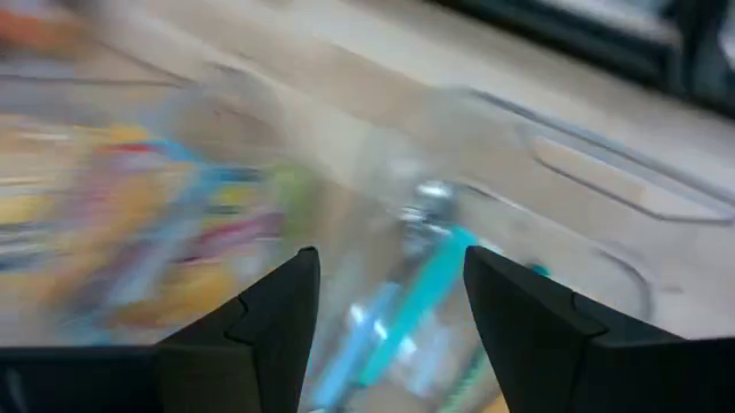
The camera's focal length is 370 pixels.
Prompt: Length of the straight line joining the spot at pixel (x=610, y=207) and the blue spoon near (x=427, y=279)? No need to be exact.
Response: The distance is about 11cm.

Prompt: Tell me which of the spot at pixel (x=616, y=129) and the spot at pixel (x=318, y=124) is more distant from the lens.
Response: The spot at pixel (x=318, y=124), by depth.

Prompt: Which is at a greater distance from the camera, the spot at pixel (x=572, y=332) or the spot at pixel (x=610, y=207)?
Response: My answer is the spot at pixel (x=610, y=207).

Prompt: Camera distance of the blue spoon near (x=427, y=279)? No need to be exact.
Response: 22cm from the camera.

Prompt: Looking at this photo, what's the depth of the spot at pixel (x=550, y=39)? No need to be exact.
Response: The depth is 23cm.

Prompt: The spot at pixel (x=126, y=122) is how far from the camera? No need to be exact.
Response: 30cm from the camera.

Prompt: Depth of the spot at pixel (x=264, y=350) from the viewer? No need to be exact.
Response: About 7cm from the camera.

Prompt: Any idea how far the spot at pixel (x=550, y=39) is from the spot at pixel (x=318, y=124)? No need to be exact.
Response: Straight line: 16cm.

